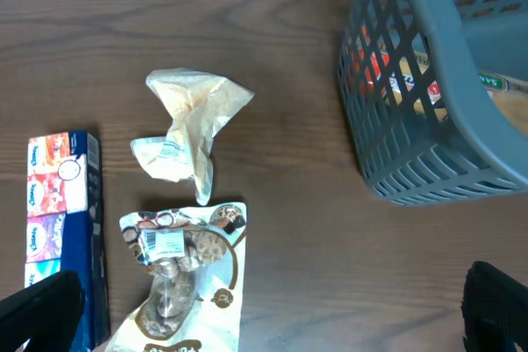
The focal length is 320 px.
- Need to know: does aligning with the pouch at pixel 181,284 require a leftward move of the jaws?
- yep
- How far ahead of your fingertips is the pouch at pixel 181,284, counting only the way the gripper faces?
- 0.201 meters
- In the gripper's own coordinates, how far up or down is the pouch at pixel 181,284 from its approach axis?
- 0.198 meters down
